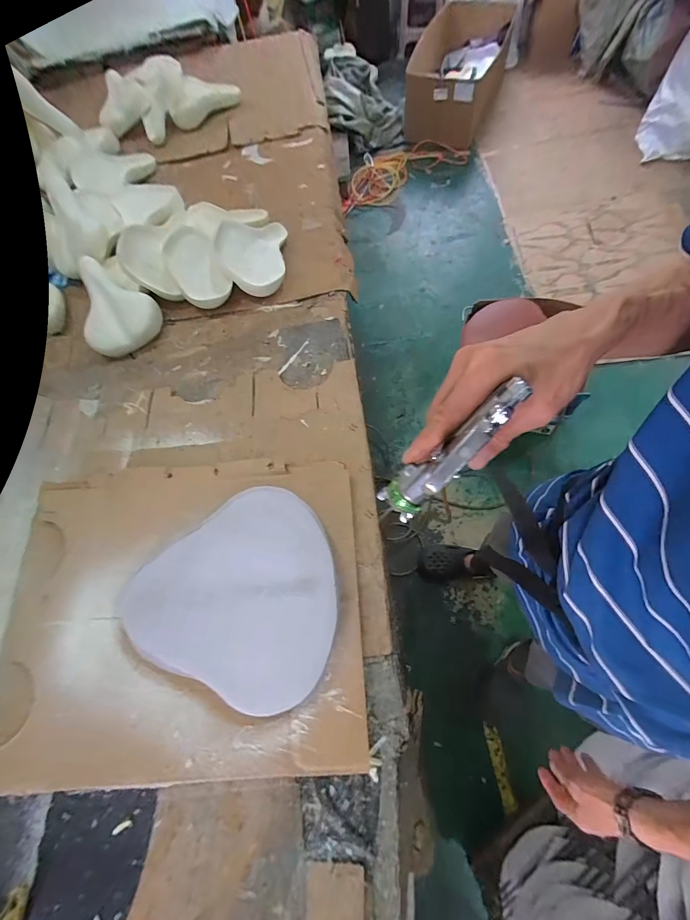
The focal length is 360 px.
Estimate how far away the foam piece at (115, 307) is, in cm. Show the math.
Opposite edges: (96, 260), (96, 353)
Actual size ≈ 24.1 cm
Apparent size = 353 - 260 = 93 px
Depth = focal length × actual size / apparent size = 360 × 24.1 / 93 = 93.3 cm
